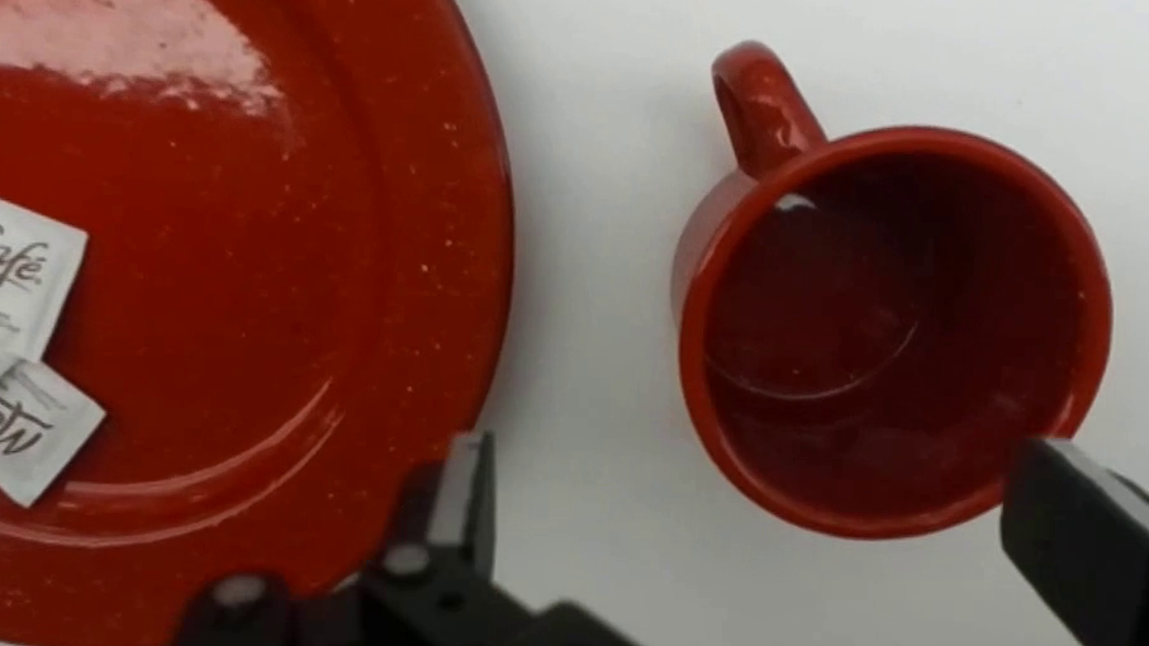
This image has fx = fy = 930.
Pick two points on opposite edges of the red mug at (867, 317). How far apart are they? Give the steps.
Actual size ≈ 9.0 cm
Opposite edges: (783, 519), (946, 130)
Size in the image = √((946 − 783)² + (519 − 130)²) = 422 px
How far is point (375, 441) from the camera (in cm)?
28.0
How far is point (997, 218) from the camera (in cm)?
22.9
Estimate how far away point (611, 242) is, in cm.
27.8
